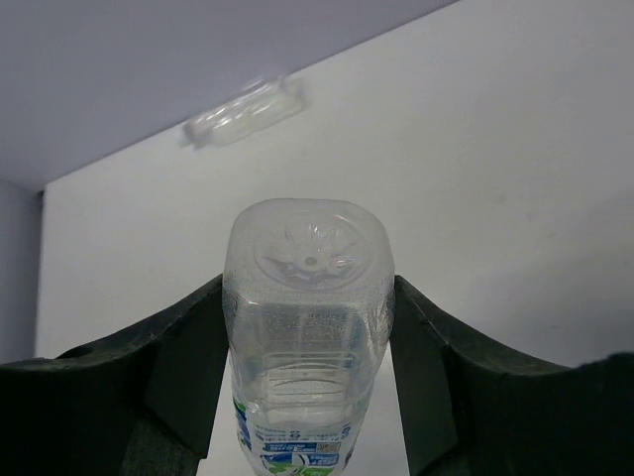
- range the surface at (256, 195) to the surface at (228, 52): 21.0 centimetres
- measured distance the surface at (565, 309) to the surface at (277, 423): 35.6 centimetres
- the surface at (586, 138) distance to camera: 42.8 centimetres
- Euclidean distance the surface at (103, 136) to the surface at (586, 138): 74.5 centimetres
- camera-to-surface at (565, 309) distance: 39.9 centimetres
